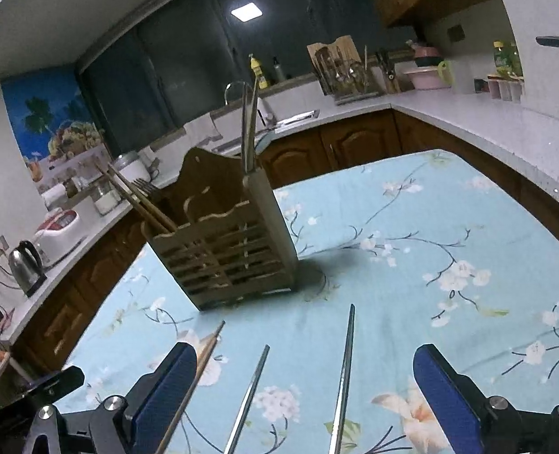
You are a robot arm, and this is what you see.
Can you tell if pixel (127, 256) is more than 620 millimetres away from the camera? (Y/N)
Y
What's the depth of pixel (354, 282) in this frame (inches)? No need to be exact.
11 inches
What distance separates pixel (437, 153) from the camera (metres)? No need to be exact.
0.49 metres
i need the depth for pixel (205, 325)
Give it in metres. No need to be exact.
0.31 metres
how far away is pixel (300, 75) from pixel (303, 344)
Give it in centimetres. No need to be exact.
183 centimetres
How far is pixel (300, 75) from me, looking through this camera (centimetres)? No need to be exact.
167 centimetres
